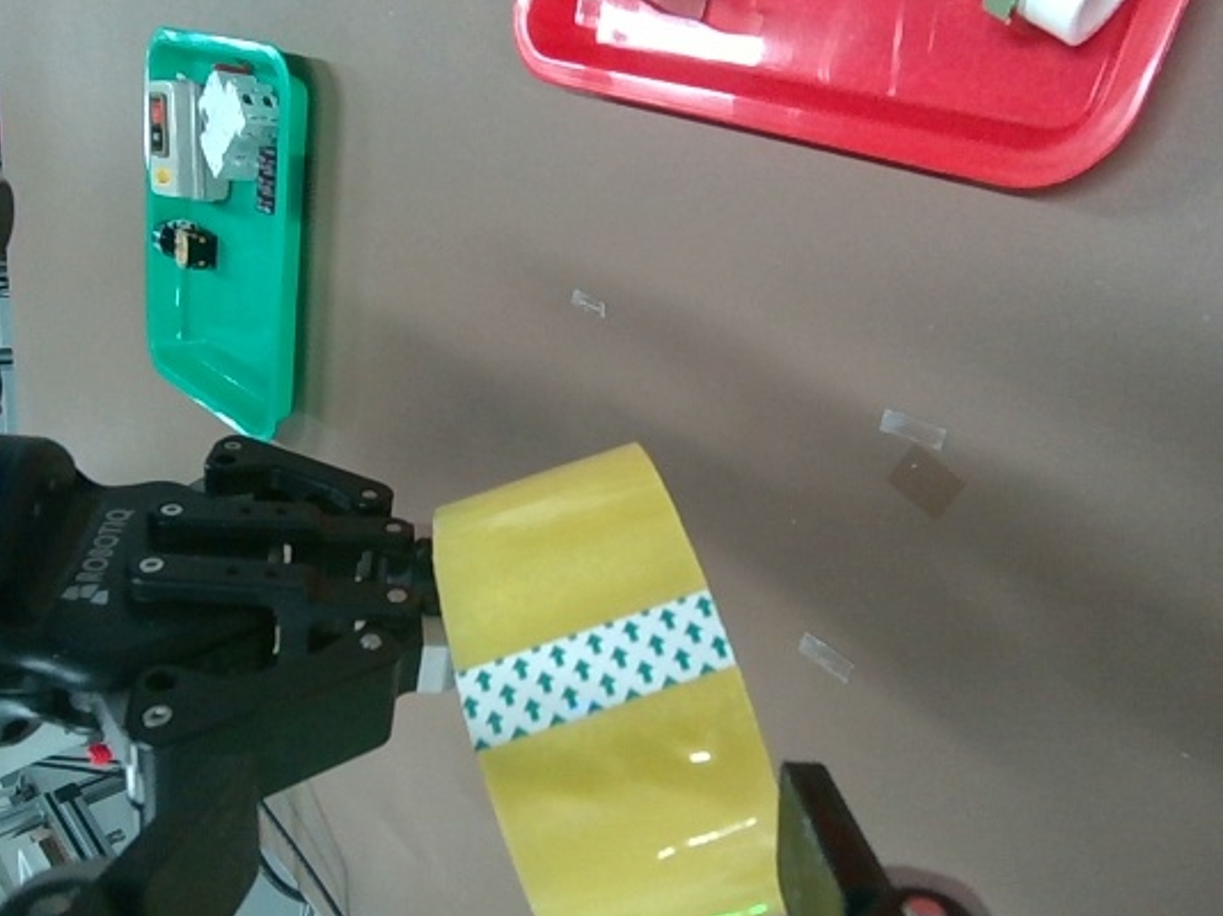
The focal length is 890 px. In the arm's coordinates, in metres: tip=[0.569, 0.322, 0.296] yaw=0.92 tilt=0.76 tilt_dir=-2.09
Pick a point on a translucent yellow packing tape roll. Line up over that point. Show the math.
Translucent yellow packing tape roll: at (608, 711)
Going straight down, the gripper lands at: (706, 675)
Offset right in the picture ≈ -0.017 m
Offset up in the picture ≈ -0.008 m
Picture right, in the arm's axes = (cos(yaw), sin(yaw)) = (cos(0.92), sin(0.92)) = (0.606, 0.796)
Picture up, in the arm's axes = (-sin(yaw), cos(yaw)) = (-0.796, 0.606)
Move = offset right · picture right + offset up · picture up = -0.017 · (0.606, 0.796) + (-0.008) · (-0.796, 0.606) = (-0.004, -0.018) m
Goal = tip + move = (0.569, 0.322) + (-0.004, -0.018) = (0.565, 0.304) m
Distance to move = √((-0.004)² + (-0.018)²) = 0.018 m
Lined up before moving (within 0.02 m)? 0.018 < 0.02, so yes
